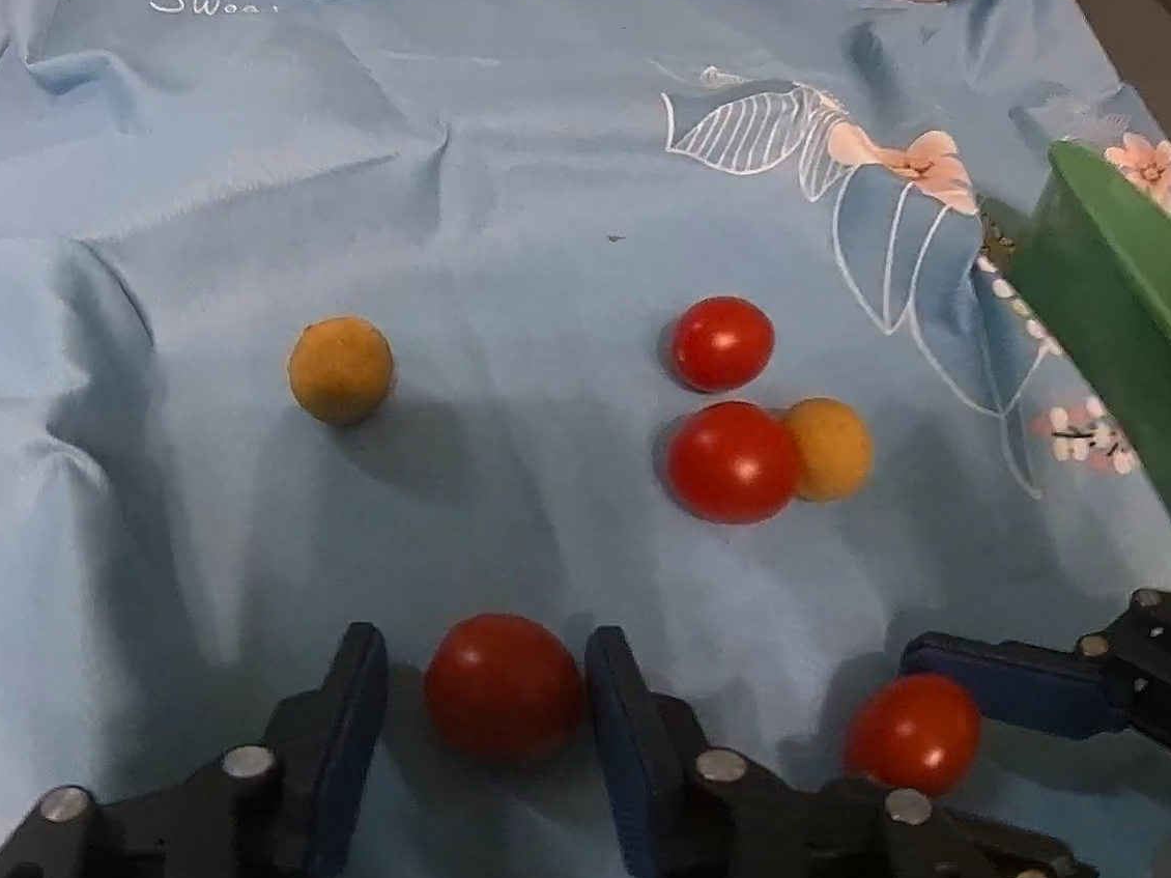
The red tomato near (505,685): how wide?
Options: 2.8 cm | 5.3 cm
2.8 cm
